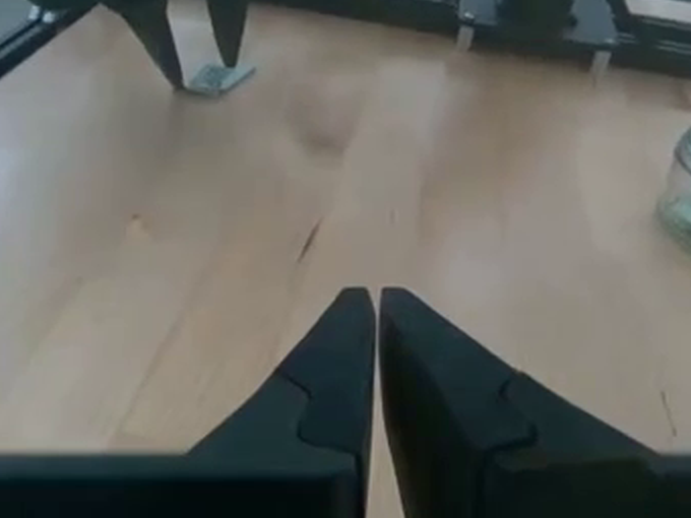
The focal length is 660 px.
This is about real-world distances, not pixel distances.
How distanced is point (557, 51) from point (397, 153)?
20.8 cm

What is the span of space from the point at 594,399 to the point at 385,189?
6.12 inches

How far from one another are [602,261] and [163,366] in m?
0.225

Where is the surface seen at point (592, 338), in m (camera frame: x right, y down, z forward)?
(0.111, 0.035, 0.304)

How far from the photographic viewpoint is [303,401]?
65 mm

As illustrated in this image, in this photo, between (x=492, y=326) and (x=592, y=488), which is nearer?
(x=592, y=488)

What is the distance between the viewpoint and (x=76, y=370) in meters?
0.257

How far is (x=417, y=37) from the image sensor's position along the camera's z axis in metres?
0.532

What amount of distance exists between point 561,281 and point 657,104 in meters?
0.236

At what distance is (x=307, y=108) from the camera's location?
0.427 m

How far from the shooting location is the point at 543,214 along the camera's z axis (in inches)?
14.57

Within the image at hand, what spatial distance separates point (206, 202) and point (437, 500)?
0.286 meters

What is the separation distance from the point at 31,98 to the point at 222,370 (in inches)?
9.73

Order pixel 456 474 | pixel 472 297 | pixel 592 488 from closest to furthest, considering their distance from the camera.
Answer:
pixel 592 488, pixel 456 474, pixel 472 297

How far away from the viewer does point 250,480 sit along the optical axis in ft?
0.113

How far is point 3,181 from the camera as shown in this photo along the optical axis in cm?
33.6

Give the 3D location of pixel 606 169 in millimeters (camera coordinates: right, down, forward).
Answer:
(162, -56, 412)

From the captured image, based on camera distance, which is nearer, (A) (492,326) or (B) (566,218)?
(A) (492,326)

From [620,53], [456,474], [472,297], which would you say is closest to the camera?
[456,474]

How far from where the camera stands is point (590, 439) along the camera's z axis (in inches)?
2.34

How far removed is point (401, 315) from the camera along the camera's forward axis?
9.0 centimetres

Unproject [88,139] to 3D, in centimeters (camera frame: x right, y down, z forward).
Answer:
(-15.0, -7.0, 37.3)

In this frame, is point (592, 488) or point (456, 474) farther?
point (456, 474)
